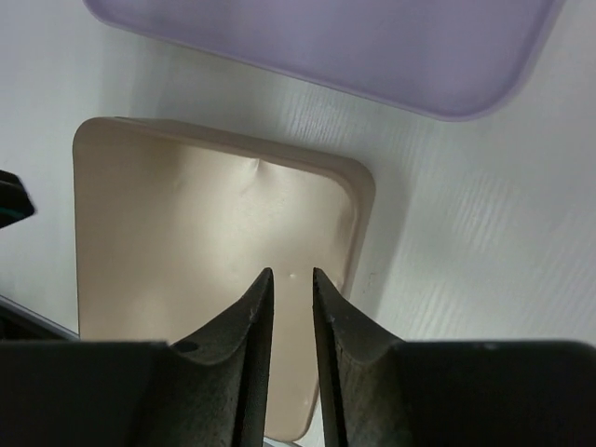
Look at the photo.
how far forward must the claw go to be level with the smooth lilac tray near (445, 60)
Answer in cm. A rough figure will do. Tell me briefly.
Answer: 13 cm ahead.
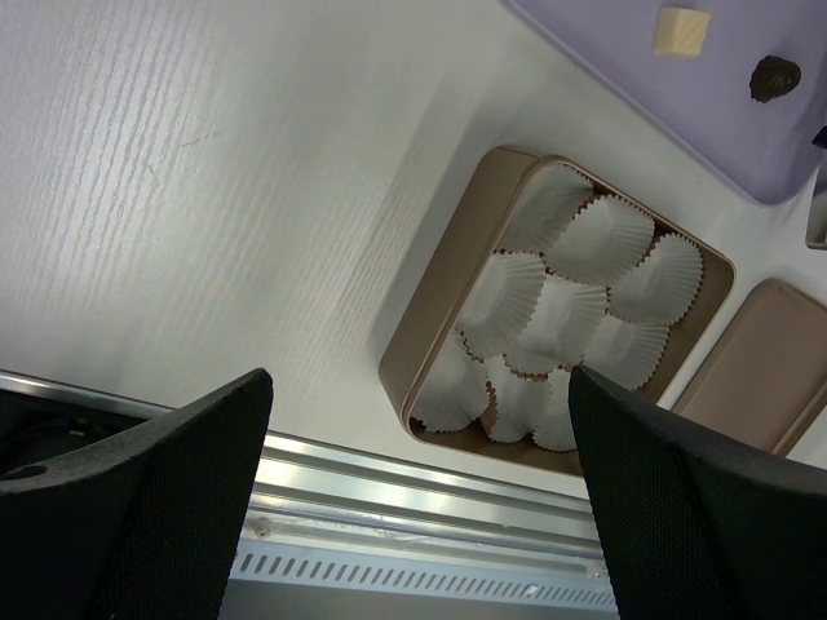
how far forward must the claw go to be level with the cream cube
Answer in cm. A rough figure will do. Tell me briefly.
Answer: 24 cm ahead.
